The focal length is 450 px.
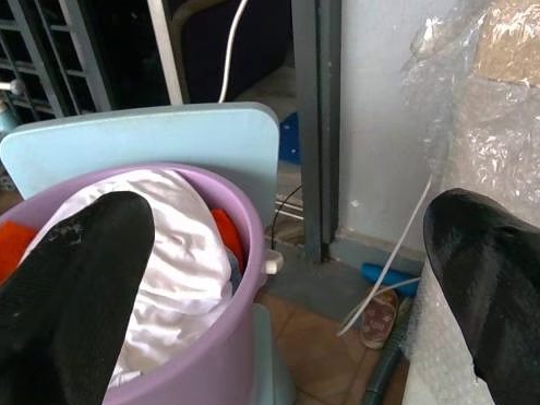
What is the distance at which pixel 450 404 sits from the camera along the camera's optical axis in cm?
37.5

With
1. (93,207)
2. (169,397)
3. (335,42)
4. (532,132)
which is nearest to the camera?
(93,207)

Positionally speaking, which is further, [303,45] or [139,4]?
[139,4]

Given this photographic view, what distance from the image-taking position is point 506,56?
0.805 feet

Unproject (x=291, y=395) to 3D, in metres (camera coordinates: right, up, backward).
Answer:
(0.042, -0.380, -0.882)

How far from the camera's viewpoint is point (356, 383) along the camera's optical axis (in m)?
0.88

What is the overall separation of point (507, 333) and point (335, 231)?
97.5cm

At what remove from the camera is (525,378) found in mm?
70

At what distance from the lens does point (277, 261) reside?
44.7cm

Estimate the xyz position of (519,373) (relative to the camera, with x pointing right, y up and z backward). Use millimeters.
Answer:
(40, -27, -71)

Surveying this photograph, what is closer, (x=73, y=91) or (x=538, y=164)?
(x=538, y=164)

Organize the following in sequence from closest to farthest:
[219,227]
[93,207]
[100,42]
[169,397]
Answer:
[93,207]
[169,397]
[219,227]
[100,42]

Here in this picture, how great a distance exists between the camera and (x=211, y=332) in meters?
0.34

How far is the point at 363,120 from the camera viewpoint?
35.04 inches

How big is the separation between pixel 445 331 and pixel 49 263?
1.122 ft

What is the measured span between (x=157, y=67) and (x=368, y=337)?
927mm

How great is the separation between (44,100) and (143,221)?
4.700ft

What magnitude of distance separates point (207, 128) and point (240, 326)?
0.898 feet

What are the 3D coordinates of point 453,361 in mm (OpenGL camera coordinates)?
(143, -125, -351)

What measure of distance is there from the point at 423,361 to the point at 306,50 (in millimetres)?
618

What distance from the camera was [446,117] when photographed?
28.9cm

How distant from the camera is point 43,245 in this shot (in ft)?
0.23

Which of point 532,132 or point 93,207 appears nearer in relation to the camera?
point 93,207
